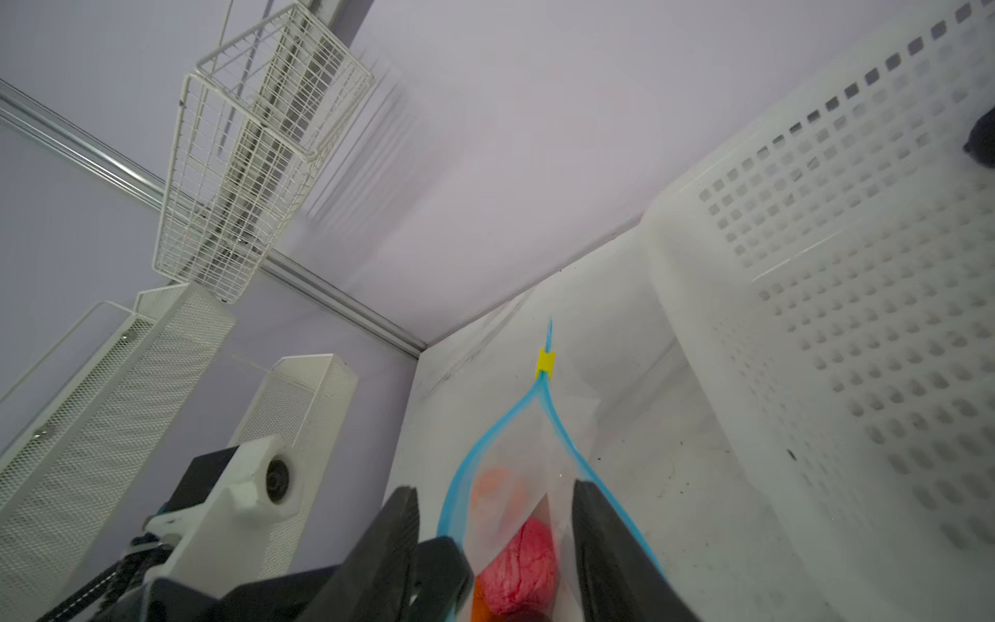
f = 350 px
Compute the x-y correction (tool frame, no approach) needed to point the gripper at the white basket at pixel (820, 240). Measure in cm.
Go 25.9 cm to the right and 0.5 cm up.

Along the gripper's forward direction, how far do the fingertips have left to the white basket at pixel (820, 240) (cm)?
Estimated 19.7 cm.

